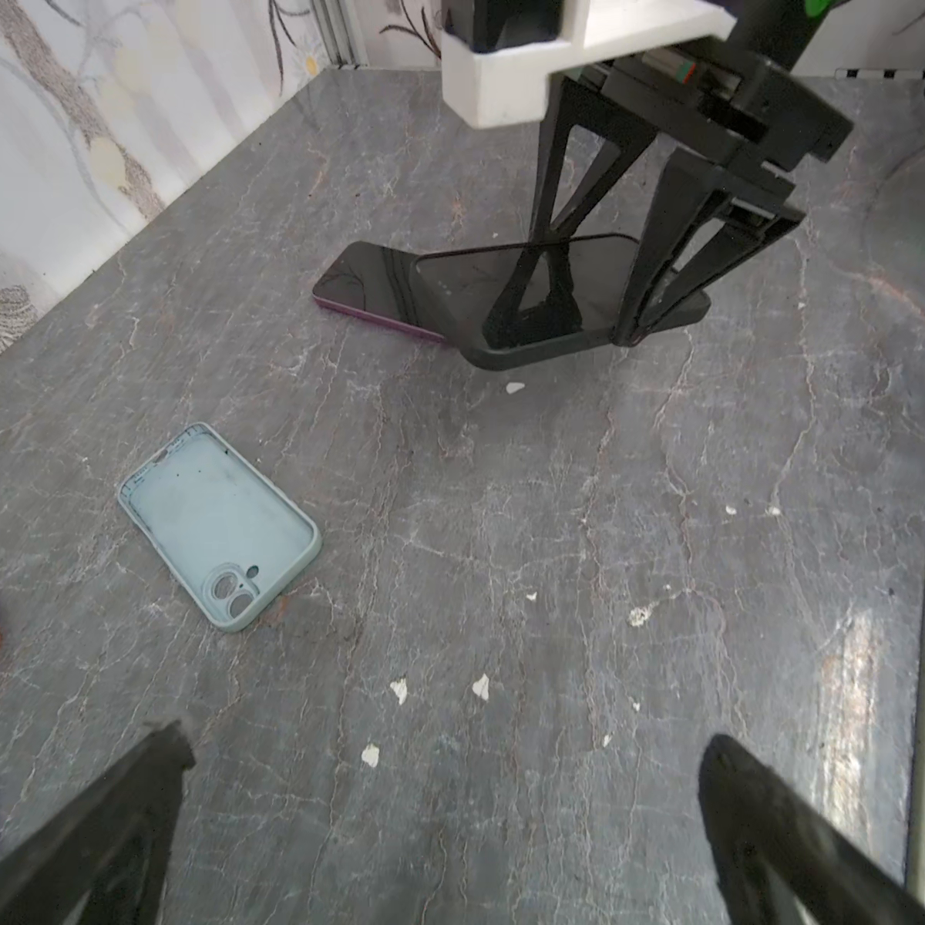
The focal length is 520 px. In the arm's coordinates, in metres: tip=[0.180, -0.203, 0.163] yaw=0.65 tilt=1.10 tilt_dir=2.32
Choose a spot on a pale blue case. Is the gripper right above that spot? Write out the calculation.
Pale blue case: at (235, 541)
Spot straight below the gripper: (509, 811)
Error right in the image ~ -0.158 m
Error up in the image ~ 0.135 m
Image right, in the arm's axes = (cos(yaw), sin(yaw)) = (cos(0.65), sin(0.65)) = (0.796, 0.605)
Image up, in the arm's axes = (-sin(yaw), cos(yaw)) = (-0.605, 0.796)
Move = error right * image right + error up * image up = -0.158 * (0.796, 0.605) + 0.135 * (-0.605, 0.796) = (-0.207, 0.012) m
New position = tip + move = (0.180, -0.203) + (-0.207, 0.012) = (-0.027, -0.191) m
Distance to move = sqrt((-0.207)**2 + 0.012**2) = 0.207 m
Lined up (within 0.02 m)? 0.207 >= 0.02, so no
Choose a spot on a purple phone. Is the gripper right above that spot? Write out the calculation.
Purple phone: at (364, 287)
Spot straight below the gripper: (509, 811)
Error right in the image ~ -0.087 m
Error up in the image ~ 0.337 m
Image right, in the arm's axes = (cos(yaw), sin(yaw)) = (cos(0.65), sin(0.65)) = (0.796, 0.605)
Image up, in the arm's axes = (-sin(yaw), cos(yaw)) = (-0.605, 0.796)
Move = error right * image right + error up * image up = -0.087 * (0.796, 0.605) + 0.337 * (-0.605, 0.796) = (-0.273, 0.216) m
New position = tip + move = (0.180, -0.203) + (-0.273, 0.216) = (-0.093, 0.013) m
Distance to move = sqrt((-0.273)**2 + 0.216**2) = 0.348 m
Lined up (within 0.02 m)? 0.348 >= 0.02, so no
